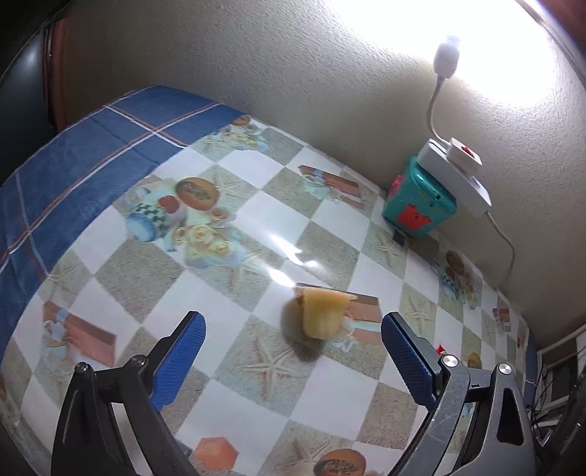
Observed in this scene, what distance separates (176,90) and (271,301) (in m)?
0.457

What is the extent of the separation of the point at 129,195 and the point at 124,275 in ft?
0.302

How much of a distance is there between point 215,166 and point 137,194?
0.098m

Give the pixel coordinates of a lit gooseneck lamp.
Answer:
(447, 59)

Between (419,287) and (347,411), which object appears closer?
(347,411)

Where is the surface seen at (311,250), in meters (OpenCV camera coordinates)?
(0.019, 0.000, 0.224)

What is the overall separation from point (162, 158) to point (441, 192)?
0.346m

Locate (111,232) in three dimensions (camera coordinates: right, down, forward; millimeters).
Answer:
(-171, -18, 161)

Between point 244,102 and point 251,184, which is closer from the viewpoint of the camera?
point 251,184

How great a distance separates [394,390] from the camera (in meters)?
0.170

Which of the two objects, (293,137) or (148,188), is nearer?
(148,188)

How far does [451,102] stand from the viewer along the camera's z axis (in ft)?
0.621

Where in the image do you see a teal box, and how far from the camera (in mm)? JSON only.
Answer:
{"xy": [419, 205], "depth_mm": 246}

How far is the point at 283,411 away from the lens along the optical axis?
0.139 m

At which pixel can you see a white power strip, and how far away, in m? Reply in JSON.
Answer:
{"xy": [454, 172], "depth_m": 0.205}

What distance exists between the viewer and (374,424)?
0.486 ft

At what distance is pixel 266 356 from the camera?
6.25 inches

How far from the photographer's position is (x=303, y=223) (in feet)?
0.785

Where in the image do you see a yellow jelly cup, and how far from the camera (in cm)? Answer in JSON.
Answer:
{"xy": [322, 311], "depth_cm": 16.0}

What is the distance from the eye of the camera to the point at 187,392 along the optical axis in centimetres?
12.5

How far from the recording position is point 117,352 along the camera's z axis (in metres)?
0.118
